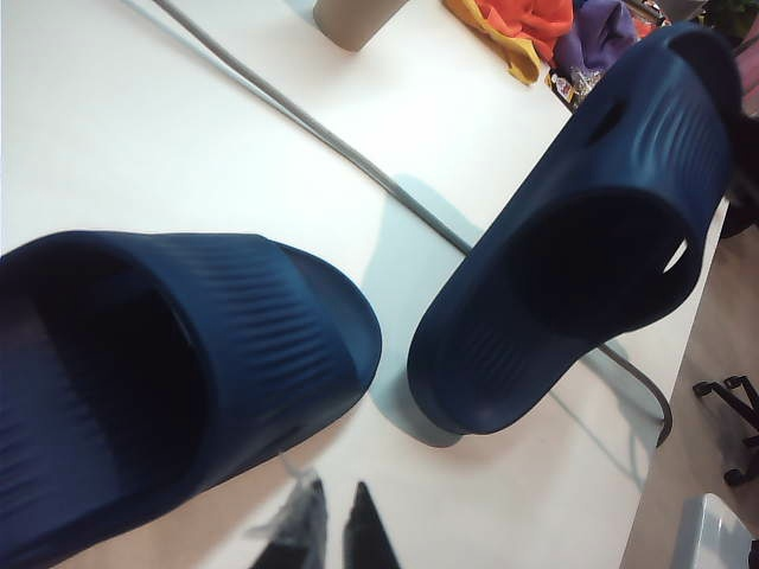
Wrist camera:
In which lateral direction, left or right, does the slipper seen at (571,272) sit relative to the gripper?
Right

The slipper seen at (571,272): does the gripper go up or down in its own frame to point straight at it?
Down

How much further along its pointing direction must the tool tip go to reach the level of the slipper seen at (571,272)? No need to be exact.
23 cm

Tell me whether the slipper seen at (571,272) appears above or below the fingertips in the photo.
Above

